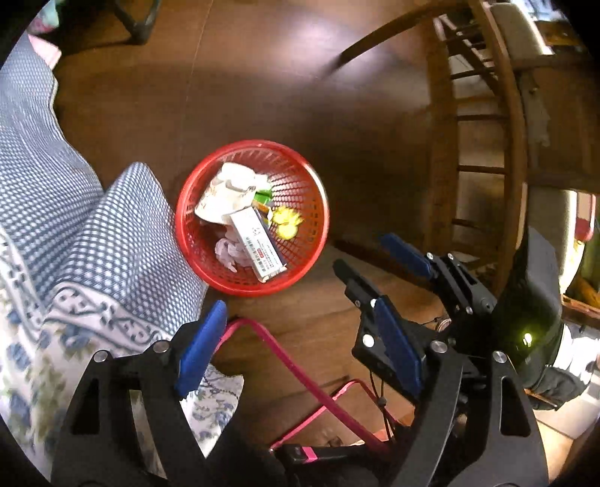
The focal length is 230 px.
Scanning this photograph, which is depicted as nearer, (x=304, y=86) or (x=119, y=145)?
(x=119, y=145)

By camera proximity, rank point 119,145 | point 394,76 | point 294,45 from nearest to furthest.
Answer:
point 119,145, point 294,45, point 394,76

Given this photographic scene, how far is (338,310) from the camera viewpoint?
0.617 m

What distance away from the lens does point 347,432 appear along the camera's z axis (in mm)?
810

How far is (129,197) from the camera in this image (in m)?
0.166

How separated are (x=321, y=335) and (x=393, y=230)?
36.8 cm

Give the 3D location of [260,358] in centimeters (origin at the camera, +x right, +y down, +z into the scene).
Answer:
(-10.5, 30.9, 54.0)

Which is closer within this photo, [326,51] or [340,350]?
[326,51]

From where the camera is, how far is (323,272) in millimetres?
569

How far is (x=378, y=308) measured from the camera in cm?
10.3

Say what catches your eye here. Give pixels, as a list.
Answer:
- blue checked cloth (93, 239)

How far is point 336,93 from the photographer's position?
485mm

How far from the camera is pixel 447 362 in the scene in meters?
0.061

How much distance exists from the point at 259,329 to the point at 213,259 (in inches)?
7.58

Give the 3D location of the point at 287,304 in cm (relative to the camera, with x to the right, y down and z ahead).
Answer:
(-3.3, 15.6, 54.4)

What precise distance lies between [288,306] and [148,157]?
0.457m

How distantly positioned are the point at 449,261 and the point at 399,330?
131mm

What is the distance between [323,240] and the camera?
0.328 m
